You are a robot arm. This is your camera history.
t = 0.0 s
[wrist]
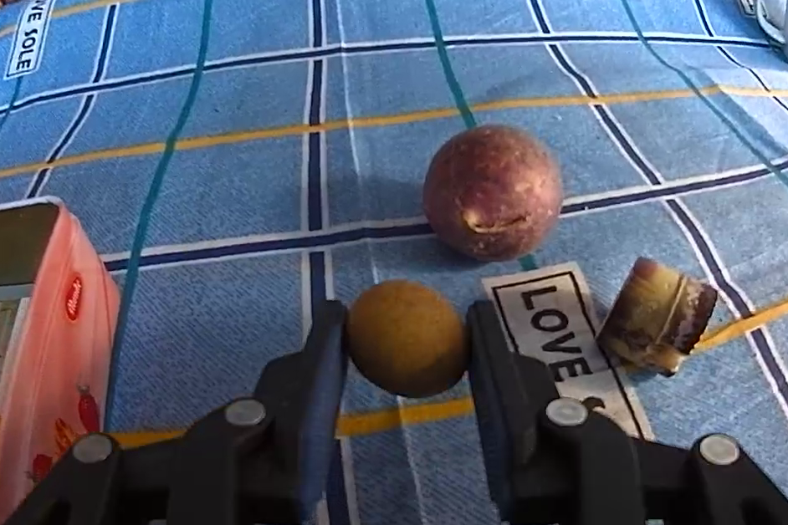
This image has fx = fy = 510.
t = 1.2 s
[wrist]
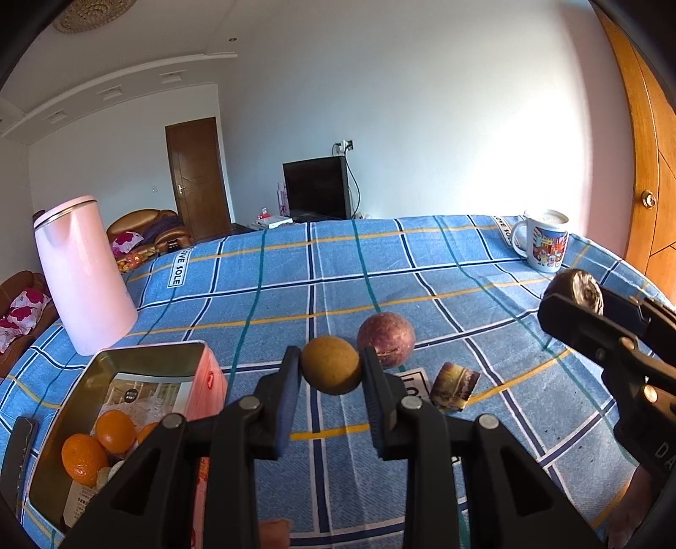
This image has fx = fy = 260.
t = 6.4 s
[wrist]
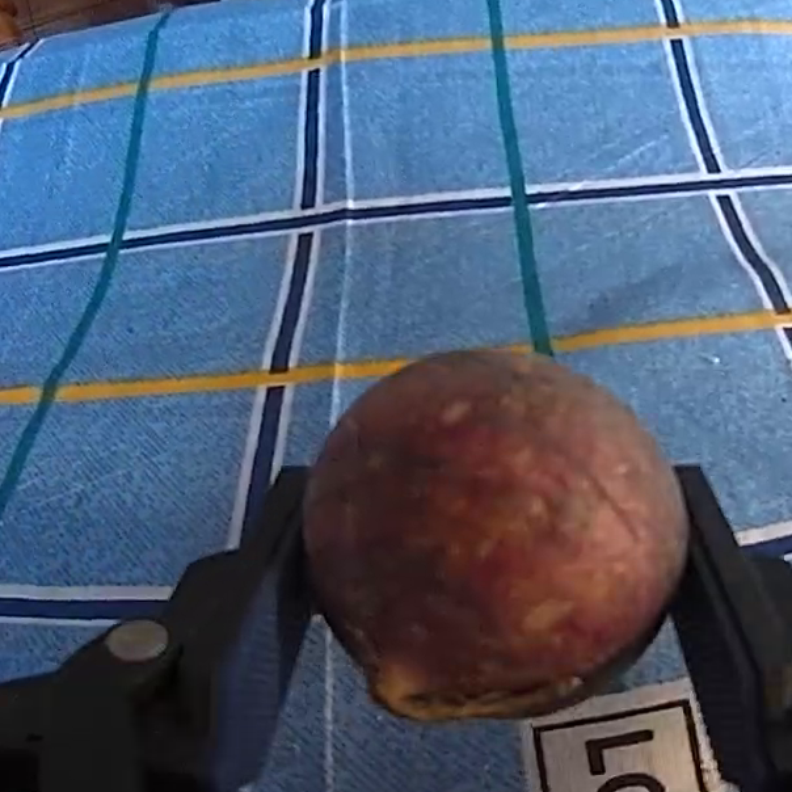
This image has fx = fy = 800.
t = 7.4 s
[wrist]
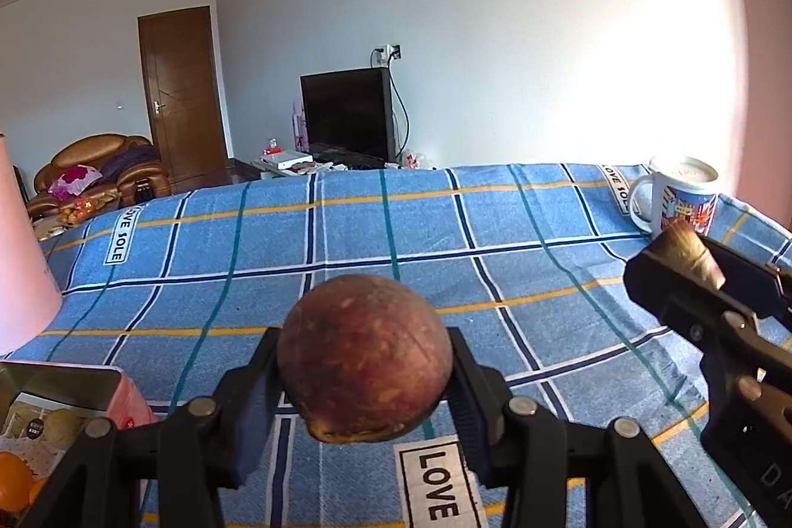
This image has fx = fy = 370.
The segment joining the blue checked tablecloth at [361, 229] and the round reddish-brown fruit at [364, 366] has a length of 0.284 m.
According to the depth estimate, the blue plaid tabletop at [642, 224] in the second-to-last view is 0.284 m from the camera.
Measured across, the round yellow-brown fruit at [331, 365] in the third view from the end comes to 0.025 m.
